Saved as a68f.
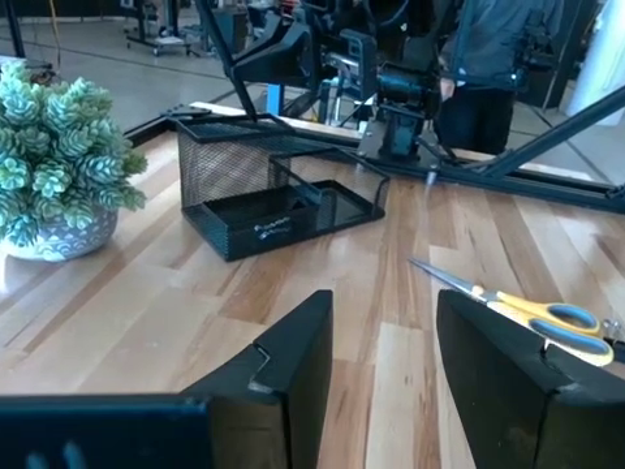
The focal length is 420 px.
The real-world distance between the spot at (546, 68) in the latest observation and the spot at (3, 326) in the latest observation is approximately 59.4 inches.
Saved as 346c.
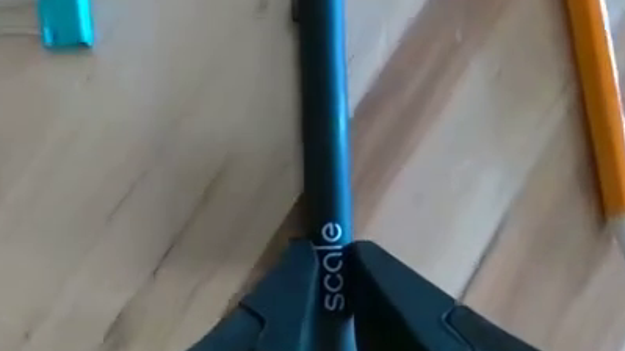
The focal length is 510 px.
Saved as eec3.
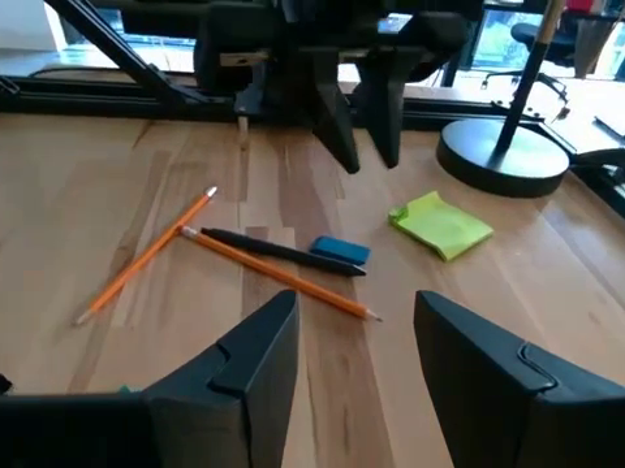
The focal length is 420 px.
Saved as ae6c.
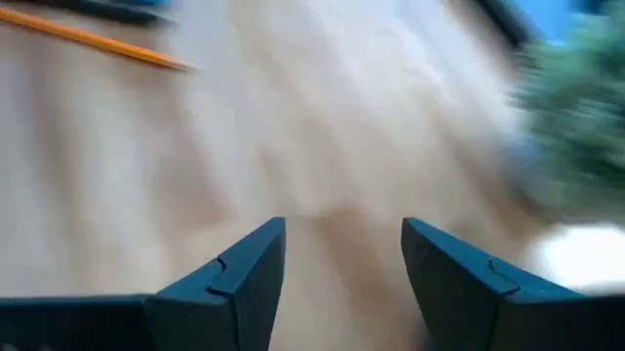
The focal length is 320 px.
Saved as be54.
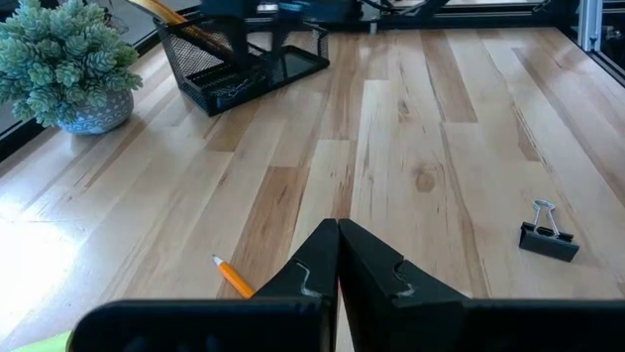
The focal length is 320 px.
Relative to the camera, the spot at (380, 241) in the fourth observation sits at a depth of 8.3 inches.
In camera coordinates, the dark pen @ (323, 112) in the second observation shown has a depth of 3.9 inches.
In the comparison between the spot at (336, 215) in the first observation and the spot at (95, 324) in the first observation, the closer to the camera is the spot at (95, 324) in the first observation.
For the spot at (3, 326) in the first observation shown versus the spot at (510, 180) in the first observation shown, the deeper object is the spot at (510, 180) in the first observation shown.
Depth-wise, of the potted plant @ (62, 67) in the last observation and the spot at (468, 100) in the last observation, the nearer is the potted plant @ (62, 67) in the last observation.
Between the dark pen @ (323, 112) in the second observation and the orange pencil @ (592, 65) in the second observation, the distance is 2.7 inches.
